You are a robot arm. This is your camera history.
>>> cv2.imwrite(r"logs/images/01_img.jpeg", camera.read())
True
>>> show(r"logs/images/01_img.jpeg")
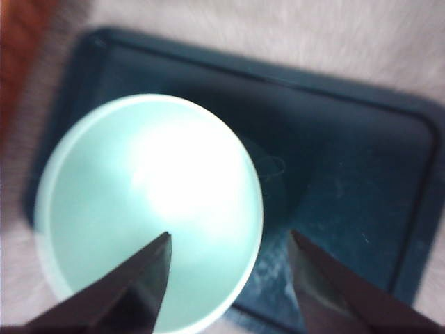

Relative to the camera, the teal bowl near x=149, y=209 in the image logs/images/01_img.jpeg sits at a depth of twenty-one centimetres.
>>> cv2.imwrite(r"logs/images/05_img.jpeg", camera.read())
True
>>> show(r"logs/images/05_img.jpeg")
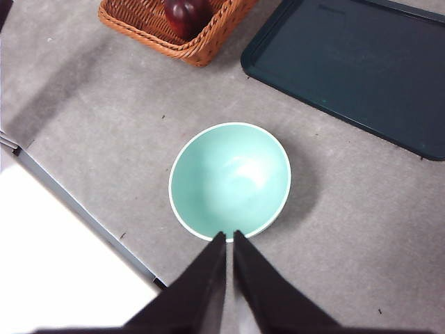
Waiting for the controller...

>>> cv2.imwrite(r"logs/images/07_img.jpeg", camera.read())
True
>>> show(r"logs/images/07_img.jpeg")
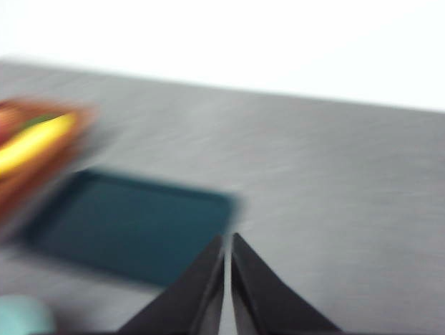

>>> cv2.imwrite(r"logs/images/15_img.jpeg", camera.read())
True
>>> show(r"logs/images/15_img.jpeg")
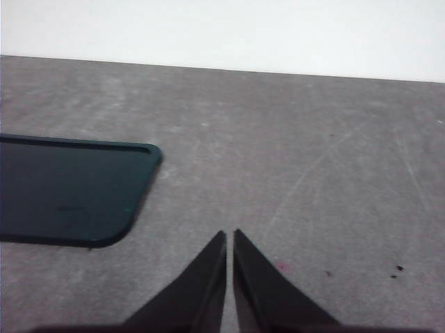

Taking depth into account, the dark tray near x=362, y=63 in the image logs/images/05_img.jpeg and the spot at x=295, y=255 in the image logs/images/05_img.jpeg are twenty-three centimetres apart.
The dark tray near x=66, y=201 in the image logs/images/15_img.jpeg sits thirty centimetres from the camera.
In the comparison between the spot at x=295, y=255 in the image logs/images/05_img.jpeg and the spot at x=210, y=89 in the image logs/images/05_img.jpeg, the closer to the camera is the spot at x=295, y=255 in the image logs/images/05_img.jpeg.
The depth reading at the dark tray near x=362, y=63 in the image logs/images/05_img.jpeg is thirty-six centimetres.
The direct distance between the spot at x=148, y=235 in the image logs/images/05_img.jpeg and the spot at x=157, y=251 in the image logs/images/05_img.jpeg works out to two centimetres.
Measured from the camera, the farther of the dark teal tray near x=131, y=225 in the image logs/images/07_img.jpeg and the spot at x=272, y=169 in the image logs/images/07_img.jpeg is the spot at x=272, y=169 in the image logs/images/07_img.jpeg.
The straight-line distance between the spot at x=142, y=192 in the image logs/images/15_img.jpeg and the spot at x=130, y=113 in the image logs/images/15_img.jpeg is twenty-one centimetres.
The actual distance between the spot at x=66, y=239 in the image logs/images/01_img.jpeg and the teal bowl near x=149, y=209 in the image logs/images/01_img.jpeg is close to five centimetres.
